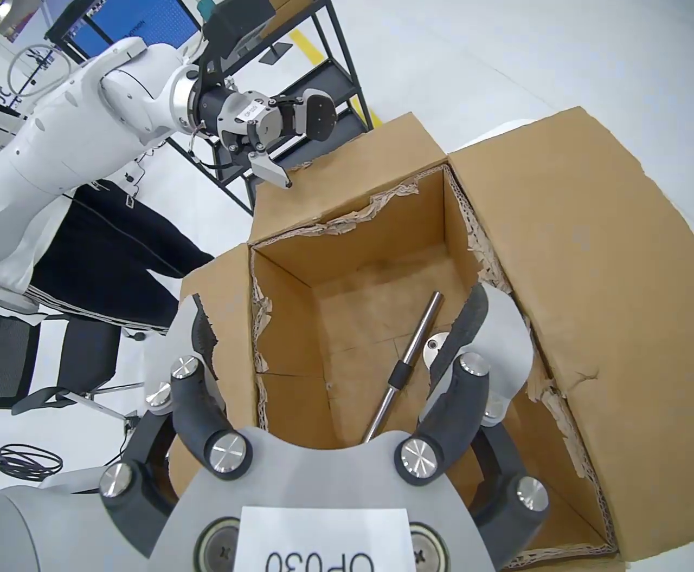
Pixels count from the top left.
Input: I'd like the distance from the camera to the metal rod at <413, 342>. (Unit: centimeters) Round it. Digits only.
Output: 33
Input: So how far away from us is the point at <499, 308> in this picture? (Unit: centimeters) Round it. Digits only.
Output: 9
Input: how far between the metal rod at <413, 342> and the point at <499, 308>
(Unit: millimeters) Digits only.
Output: 257
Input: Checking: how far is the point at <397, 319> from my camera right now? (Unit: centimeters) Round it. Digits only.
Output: 36
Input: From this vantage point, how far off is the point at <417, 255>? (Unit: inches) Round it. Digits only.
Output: 15
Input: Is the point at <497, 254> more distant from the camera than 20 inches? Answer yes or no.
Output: no
